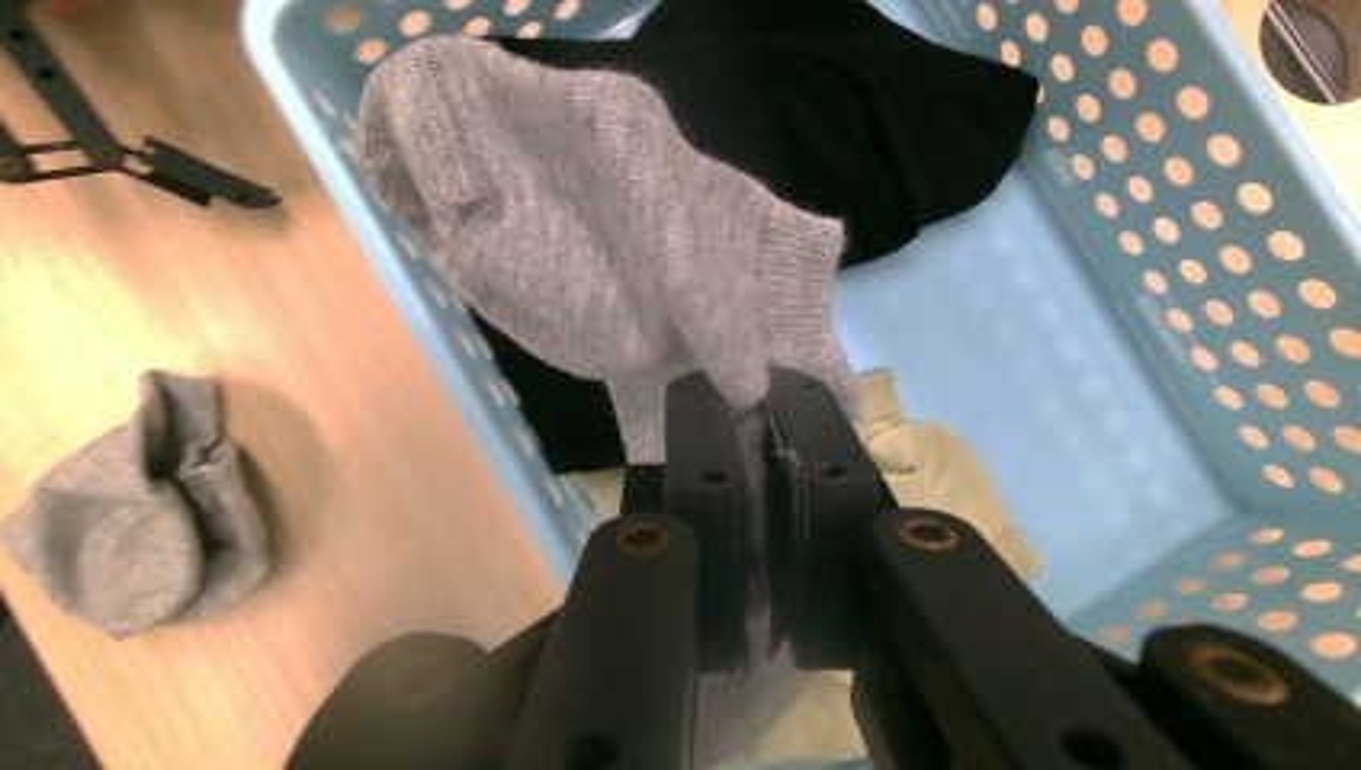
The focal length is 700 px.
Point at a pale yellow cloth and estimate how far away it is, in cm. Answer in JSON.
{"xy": [929, 460], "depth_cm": 23.7}
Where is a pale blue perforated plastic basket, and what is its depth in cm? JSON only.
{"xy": [1112, 322], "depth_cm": 25.1}
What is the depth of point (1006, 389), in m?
0.251
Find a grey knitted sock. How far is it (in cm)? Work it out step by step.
Position in the image: (133, 534)
Opposite edges: (70, 611), (233, 447)
Size in the image = √((233 - 70)² + (611 - 447)²) = 231 px
True size ≈ 7.6 cm
Distance = focal length × true size / size in the image = 700 × 7.6 / 231 = 23.0 cm
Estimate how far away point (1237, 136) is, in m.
0.185
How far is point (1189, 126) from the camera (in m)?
0.195
